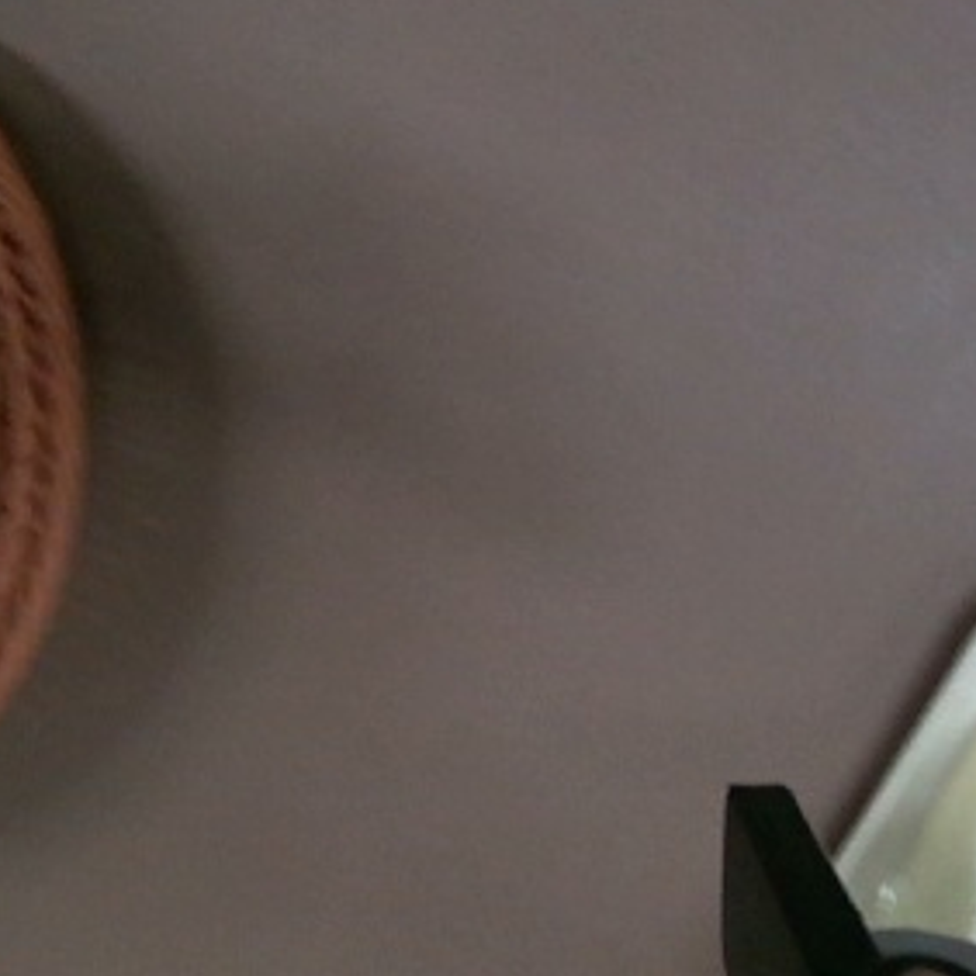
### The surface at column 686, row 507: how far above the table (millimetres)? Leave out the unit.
0

